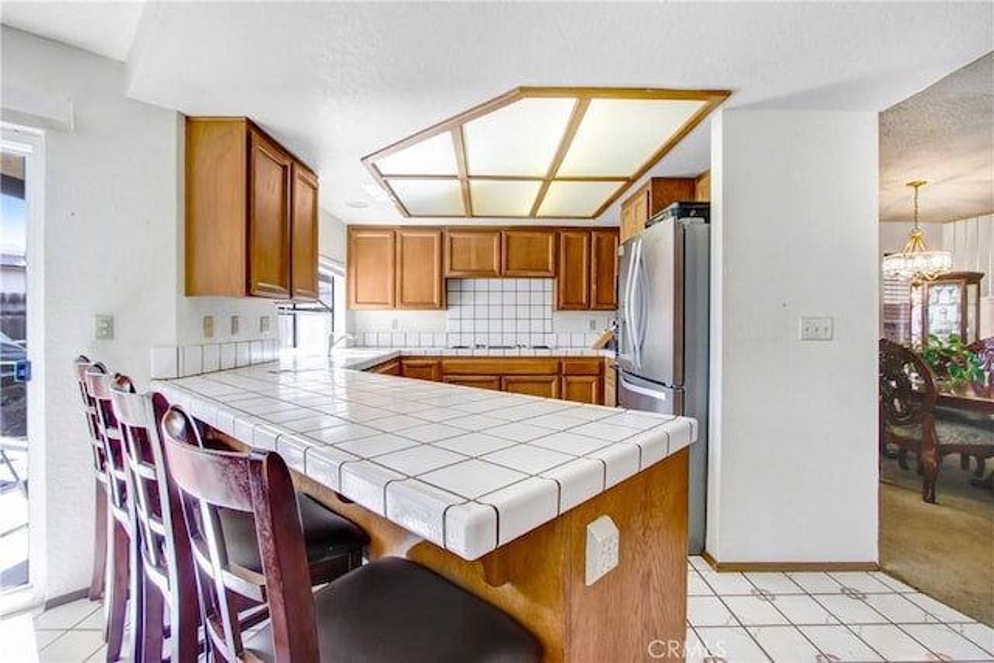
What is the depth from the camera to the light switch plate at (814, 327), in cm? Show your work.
Edge pixels: (799, 328), (834, 328)
Actual size across the line of sight ≈ 15.8 cm
Size in pixels = 834 - 799 = 35 px
Focal length ≈ 420 px
Depth = focal length * actual size / size in pixels = 420 * 15.8 / 35 = 189.6 cm
